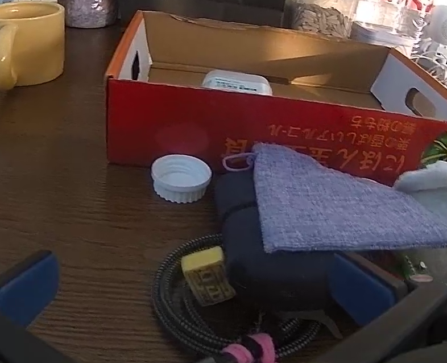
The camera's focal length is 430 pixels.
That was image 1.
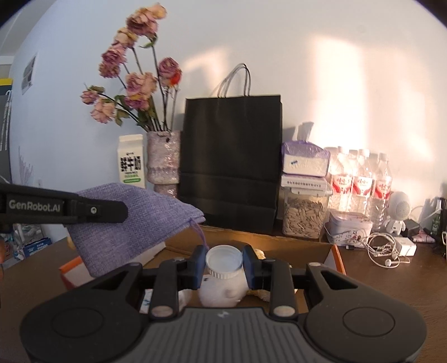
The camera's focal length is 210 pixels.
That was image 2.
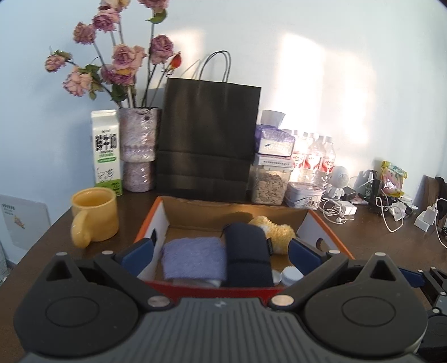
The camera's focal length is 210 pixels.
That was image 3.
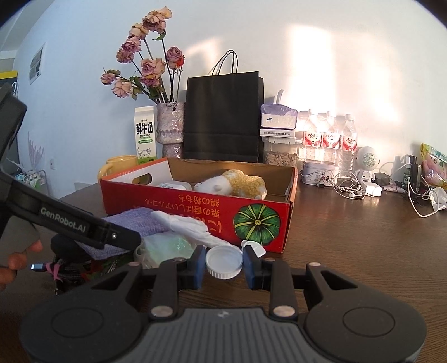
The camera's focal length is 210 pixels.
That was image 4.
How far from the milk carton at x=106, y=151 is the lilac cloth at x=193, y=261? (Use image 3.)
About 37.8 centimeters
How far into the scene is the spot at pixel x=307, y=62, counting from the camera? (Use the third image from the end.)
About 45.1 centimeters
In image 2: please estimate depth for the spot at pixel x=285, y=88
About 49.6 centimeters
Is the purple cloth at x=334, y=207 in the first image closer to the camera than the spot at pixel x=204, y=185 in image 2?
Yes
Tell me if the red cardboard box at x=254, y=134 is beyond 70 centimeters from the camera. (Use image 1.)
No
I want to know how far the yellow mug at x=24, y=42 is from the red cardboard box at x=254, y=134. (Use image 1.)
About 26.0 centimeters
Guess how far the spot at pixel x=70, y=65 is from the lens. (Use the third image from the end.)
About 73.3 centimeters
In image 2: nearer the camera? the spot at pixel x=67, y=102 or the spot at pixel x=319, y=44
The spot at pixel x=319, y=44
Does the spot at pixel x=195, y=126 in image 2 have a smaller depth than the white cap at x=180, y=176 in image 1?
No
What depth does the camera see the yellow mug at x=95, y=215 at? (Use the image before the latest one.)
About 32.7 centimeters
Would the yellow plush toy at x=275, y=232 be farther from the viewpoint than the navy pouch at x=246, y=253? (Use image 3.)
Yes
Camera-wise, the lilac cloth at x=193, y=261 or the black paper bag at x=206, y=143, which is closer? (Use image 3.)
The lilac cloth
